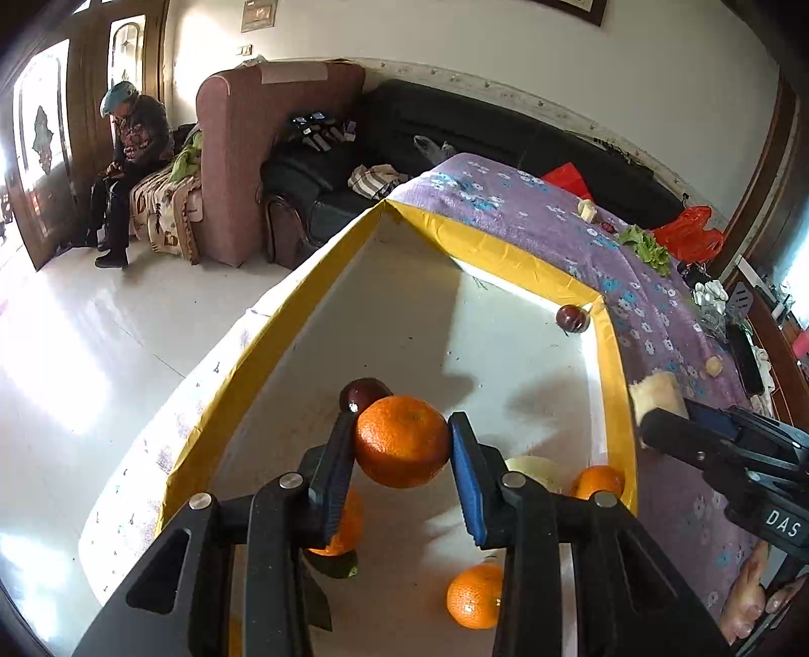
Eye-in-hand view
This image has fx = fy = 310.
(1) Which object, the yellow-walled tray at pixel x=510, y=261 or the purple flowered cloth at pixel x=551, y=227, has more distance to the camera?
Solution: The purple flowered cloth.
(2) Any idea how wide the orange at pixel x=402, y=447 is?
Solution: 31 millimetres.
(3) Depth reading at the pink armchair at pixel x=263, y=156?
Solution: 990 millimetres.
